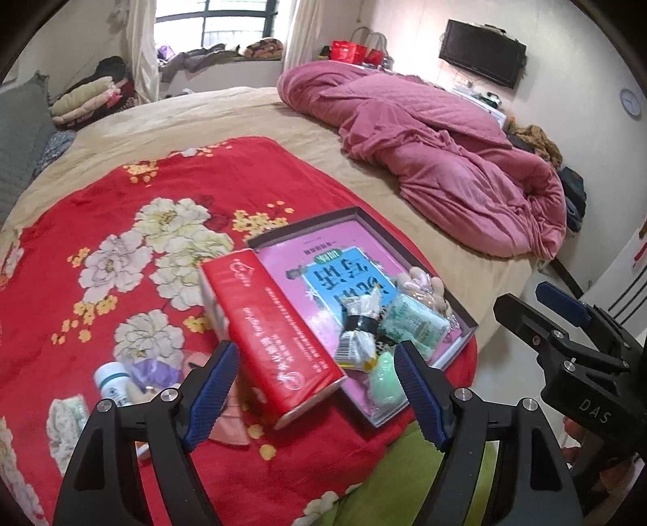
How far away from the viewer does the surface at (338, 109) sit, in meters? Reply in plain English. The range from the camera to the surface at (338, 109) is 0.760 m.
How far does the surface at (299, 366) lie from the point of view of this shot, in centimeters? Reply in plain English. The surface at (299, 366) lies at roughly 20.2 cm from the camera.
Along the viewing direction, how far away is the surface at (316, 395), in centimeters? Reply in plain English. The distance from the camera to the surface at (316, 395) is 19.1 cm.
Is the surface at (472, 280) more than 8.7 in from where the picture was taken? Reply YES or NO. YES
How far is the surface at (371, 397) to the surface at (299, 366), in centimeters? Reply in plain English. The distance separating the surface at (371, 397) and the surface at (299, 366) is roughly 10.3 cm.
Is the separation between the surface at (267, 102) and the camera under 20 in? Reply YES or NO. NO
